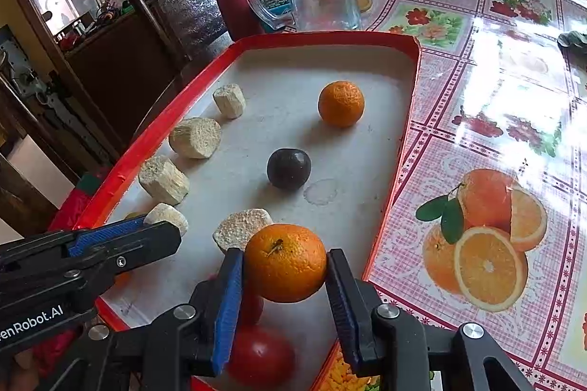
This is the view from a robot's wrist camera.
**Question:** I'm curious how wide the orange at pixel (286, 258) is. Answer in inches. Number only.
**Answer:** 1.3

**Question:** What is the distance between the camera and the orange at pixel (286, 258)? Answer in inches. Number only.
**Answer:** 4.2

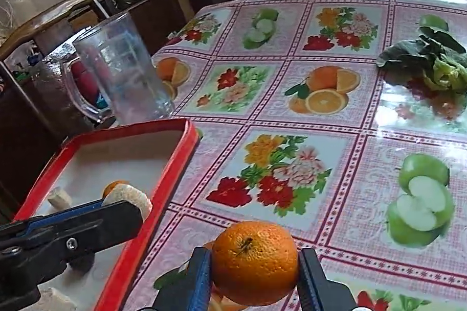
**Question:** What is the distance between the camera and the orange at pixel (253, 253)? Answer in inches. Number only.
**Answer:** 4.2

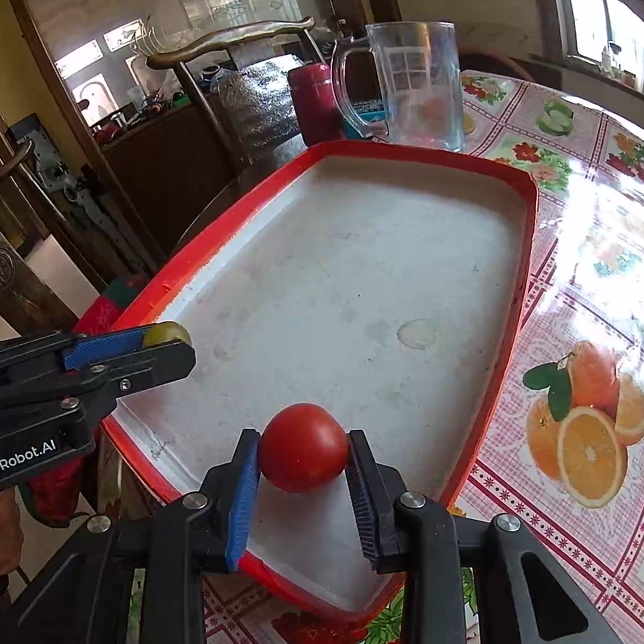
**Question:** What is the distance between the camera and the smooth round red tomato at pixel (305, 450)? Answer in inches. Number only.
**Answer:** 4.0

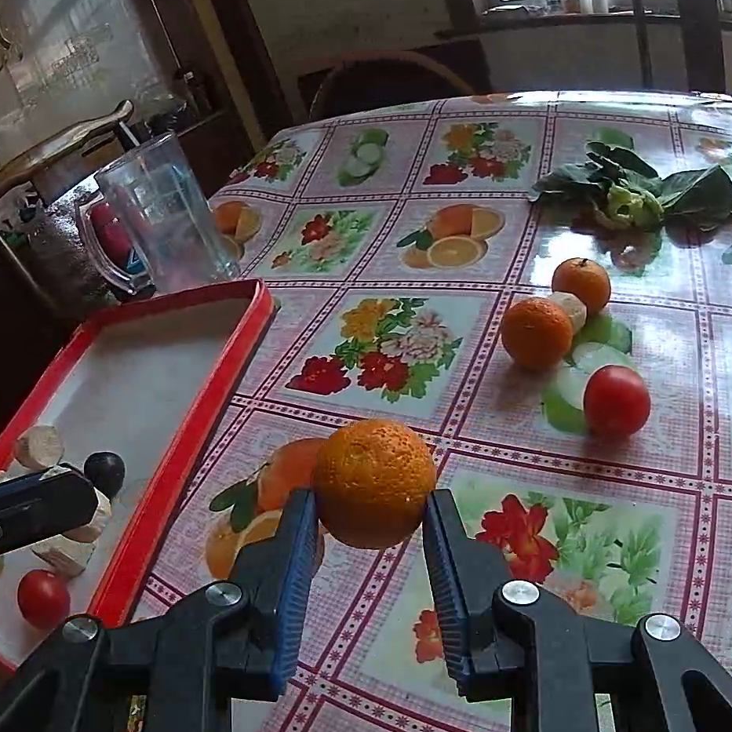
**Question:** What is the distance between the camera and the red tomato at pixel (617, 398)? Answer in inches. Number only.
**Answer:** 7.2

